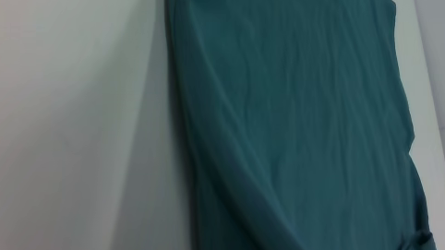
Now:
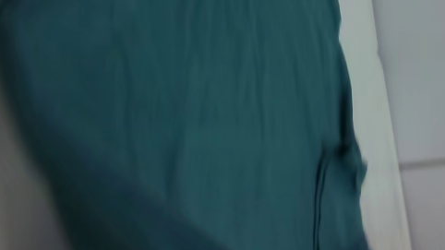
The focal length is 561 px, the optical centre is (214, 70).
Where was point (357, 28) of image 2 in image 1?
[438, 208]
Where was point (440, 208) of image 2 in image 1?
out of view
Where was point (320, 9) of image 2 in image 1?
[406, 189]
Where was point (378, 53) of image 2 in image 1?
out of view
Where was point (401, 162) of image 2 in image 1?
out of view
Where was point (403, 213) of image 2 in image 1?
out of view
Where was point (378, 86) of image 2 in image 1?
out of view
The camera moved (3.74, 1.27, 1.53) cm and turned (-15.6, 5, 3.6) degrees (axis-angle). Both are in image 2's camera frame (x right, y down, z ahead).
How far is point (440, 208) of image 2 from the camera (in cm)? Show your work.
Same point in image 1: out of view, so can't triangulate
Estimated depth ≈ 82.5 cm
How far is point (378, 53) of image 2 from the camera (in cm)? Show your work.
Same point in image 1: out of view, so can't triangulate
Estimated depth ≈ 91.5 cm
